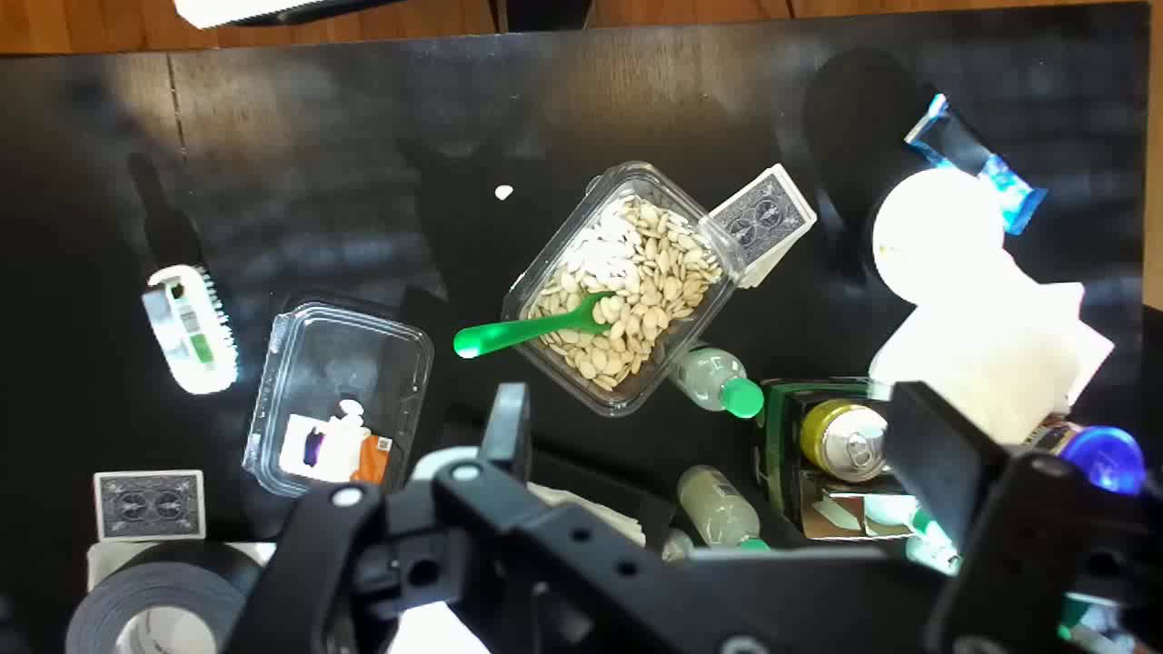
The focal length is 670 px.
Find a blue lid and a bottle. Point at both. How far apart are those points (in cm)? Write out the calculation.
Blue lid: at (1104, 452), depth ≈ 58.5 cm
Bottle: at (709, 375), depth ≈ 55.6 cm
Difference across the image ≈ 35.9 cm
Depth difference = 58.5 − 55.6 = 2.9 cm
Distance = √(difference across the image² + depth difference²) = √(35.9² + 2.9²) = 36.0 cm
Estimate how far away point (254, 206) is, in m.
0.573
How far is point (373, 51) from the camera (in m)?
0.567
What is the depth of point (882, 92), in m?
0.606
